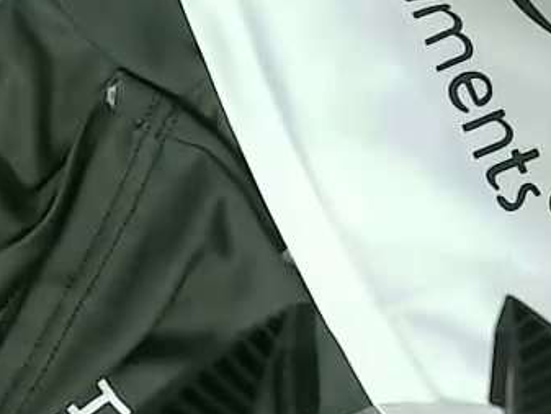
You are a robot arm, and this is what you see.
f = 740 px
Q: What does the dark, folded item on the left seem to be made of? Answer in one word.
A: Fabric
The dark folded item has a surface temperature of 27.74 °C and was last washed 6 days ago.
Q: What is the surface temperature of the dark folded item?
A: 27.74 °C
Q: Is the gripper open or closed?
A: The gripper looks open, with its dark fingers spread apart.
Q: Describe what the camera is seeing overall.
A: A dark greenish-grey piece of fabric with folds and stitched seams fills the left side, and a smooth white surface with black lettering covers the right. Dark gripper fingers show along the bottom, one of them ribbed.
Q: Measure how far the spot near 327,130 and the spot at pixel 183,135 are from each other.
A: 4.7 cm.
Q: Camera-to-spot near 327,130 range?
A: 22.3 cm.
